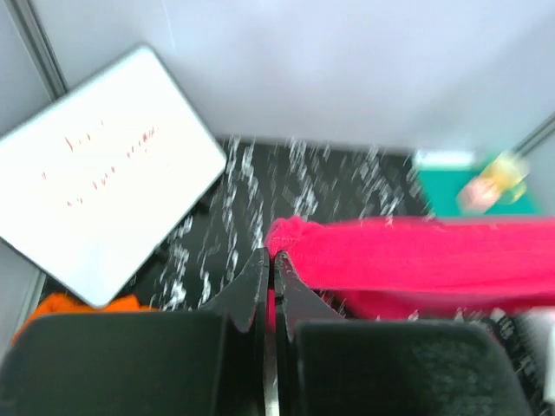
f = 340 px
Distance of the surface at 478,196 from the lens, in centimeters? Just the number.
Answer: 84
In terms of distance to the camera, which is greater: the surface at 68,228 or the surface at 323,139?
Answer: surface at 323,139
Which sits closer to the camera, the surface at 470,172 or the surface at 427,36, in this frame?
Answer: surface at 427,36
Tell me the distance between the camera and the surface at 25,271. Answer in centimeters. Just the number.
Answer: 60
